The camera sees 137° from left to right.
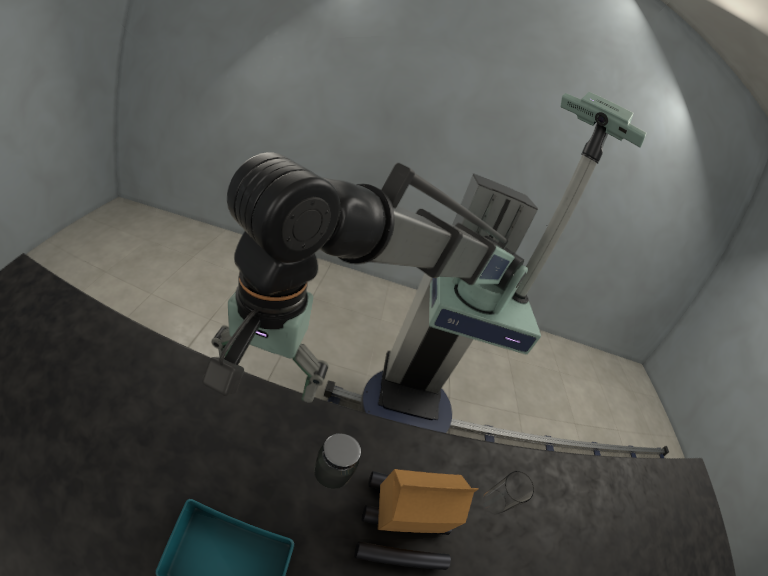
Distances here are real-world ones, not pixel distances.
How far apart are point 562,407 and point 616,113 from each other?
1.983 meters

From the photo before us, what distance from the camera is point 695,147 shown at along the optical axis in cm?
148.9

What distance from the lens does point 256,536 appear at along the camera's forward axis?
1.242ft

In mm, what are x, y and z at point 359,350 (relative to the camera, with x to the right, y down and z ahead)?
(-148, 377, 1903)

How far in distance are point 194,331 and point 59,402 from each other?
130.3 centimetres

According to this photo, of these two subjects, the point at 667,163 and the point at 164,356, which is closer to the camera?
the point at 164,356

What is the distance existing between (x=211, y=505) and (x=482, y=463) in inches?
21.65

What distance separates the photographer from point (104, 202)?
2.290 meters

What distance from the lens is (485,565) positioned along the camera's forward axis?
416 mm

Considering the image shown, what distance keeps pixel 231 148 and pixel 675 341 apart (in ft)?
14.794

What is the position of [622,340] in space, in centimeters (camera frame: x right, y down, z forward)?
(240.8, 53.0, 258.3)

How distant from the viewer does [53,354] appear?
450 millimetres

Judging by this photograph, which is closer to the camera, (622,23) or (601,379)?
(622,23)

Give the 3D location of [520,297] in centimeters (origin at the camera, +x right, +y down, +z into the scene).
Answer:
(46.7, 3.2, 102.8)

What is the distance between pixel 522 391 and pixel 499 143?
167.7 cm

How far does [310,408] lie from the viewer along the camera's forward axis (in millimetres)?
620

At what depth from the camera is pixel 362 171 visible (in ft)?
6.984

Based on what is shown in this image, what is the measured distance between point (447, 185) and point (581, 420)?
194.2 centimetres

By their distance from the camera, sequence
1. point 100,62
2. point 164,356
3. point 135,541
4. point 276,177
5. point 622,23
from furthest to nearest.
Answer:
point 100,62 → point 622,23 → point 164,356 → point 135,541 → point 276,177

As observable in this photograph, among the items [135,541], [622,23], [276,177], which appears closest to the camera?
[276,177]

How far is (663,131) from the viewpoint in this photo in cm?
152.3

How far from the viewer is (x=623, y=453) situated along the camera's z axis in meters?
1.665

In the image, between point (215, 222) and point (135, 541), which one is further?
point (215, 222)
